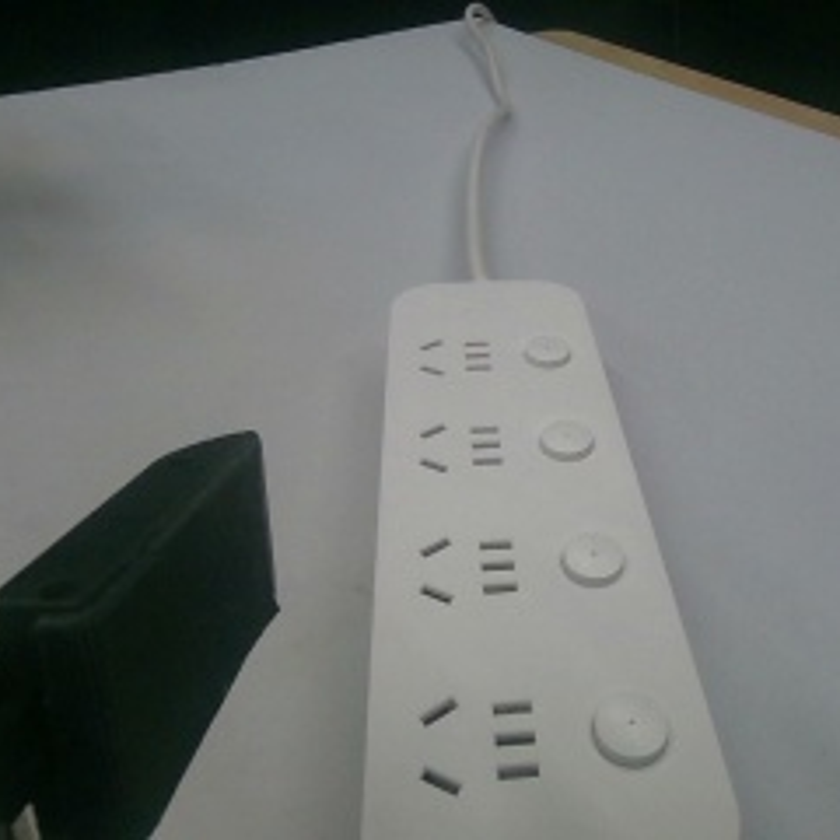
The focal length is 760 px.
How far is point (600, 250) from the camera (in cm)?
36.0
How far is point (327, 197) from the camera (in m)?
0.400
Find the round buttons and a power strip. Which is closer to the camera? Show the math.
Round buttons: at (631, 729), depth ≈ 14.5 cm
Power strip: at (530, 579), depth ≈ 17.4 cm
Comparison: 14.5 < 17.4
Answer: round buttons
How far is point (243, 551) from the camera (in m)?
0.085
